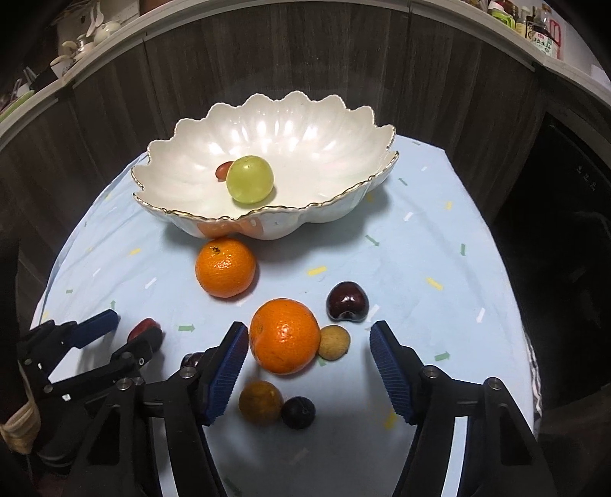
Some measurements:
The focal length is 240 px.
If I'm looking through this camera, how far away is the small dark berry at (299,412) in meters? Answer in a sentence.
It's about 0.117 m away.
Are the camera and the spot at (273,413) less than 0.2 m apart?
Yes.
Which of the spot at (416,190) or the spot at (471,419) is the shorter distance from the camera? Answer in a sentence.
The spot at (471,419) is nearer the lens.
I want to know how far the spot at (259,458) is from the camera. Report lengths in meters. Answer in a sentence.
It's roughly 0.108 m from the lens.
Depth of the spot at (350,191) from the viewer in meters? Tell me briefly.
0.148 m or so.
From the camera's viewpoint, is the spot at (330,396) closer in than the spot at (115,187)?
Yes.
